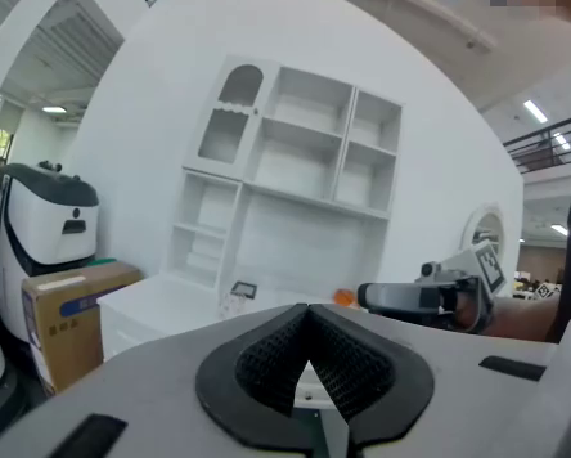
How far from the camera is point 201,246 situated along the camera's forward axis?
42.69 inches

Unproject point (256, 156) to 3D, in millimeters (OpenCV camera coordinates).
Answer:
(-149, -363, 932)

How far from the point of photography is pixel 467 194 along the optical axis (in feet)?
3.479

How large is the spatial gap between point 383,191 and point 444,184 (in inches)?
24.69

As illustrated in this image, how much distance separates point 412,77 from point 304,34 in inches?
34.56

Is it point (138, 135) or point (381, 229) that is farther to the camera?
point (138, 135)

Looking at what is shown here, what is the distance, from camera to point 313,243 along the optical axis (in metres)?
1.082

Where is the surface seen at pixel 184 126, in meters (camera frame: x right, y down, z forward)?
(-0.656, -0.636, 1.077)

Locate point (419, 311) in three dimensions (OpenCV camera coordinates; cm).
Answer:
(12.4, 8.1, 15.3)

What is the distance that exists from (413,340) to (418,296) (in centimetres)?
12.4

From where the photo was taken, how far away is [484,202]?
106.1cm

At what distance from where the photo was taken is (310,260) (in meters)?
1.083

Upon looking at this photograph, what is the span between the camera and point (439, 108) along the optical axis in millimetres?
1030

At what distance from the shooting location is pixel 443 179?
1059 millimetres

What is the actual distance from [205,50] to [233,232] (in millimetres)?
1355

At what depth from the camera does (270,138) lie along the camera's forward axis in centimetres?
102.5

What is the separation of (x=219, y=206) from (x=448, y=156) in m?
1.572

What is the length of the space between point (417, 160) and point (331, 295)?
1027mm

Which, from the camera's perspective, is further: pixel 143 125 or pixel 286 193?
pixel 143 125

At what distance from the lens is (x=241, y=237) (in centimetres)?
107.7

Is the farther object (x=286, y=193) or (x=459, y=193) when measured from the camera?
(x=459, y=193)
